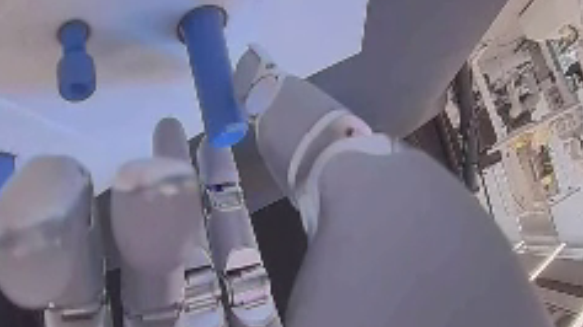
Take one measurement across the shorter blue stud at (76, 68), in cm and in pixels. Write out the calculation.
True span ≈ 2.4 cm
Edges: (76, 20), (76, 102)
Apparent span = 102 - 20 = 82 px
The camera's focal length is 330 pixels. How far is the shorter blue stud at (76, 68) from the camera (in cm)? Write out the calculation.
Distance = focal length × true span / apparent span = 330 × 2.4 / 82 = 9.7 cm
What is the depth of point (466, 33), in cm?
27.8
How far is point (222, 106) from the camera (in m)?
0.115
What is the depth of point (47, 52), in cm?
9.5
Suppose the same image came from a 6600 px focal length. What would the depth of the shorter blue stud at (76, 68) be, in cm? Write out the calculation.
Distance = focal length × true span / apparent span = 6600 × 2.4 / 82 = 193.2 cm
